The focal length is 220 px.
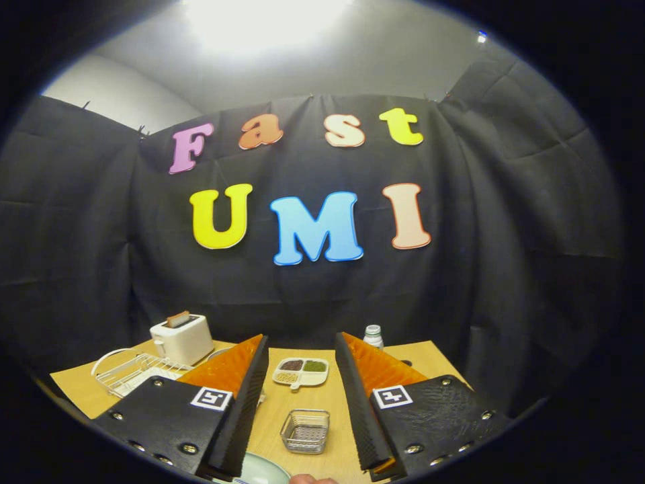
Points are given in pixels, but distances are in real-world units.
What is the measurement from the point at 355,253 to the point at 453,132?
0.825 meters

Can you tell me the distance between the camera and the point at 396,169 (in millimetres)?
826

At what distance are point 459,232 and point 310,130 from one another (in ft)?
2.582

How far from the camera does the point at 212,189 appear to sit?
32.83 inches

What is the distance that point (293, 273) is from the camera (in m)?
0.814

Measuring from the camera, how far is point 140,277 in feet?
2.638

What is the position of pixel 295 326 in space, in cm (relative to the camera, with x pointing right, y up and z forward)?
(-10.4, -38.3, 80.9)

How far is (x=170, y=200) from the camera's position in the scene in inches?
32.64

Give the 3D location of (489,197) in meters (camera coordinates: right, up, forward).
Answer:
(0.654, 0.206, 0.659)

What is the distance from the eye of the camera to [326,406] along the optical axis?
1.229 ft

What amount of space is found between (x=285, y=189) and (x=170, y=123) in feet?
5.309

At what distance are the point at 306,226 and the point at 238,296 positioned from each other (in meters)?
0.416

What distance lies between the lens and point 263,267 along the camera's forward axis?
818mm

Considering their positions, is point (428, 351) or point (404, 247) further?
point (404, 247)

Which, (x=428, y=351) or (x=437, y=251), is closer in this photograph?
(x=428, y=351)

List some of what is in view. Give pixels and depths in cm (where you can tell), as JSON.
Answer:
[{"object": "small bottle", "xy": [372, 334], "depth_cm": 47.8}, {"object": "small wire basket", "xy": [305, 430]}, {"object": "wooden table", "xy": [299, 404], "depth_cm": 38.4}, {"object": "white toaster", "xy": [181, 338], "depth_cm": 50.6}, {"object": "pale green plate", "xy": [261, 472]}, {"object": "white wire dish rack", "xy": [132, 372]}]

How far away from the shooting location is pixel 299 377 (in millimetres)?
499

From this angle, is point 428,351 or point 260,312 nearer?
point 428,351
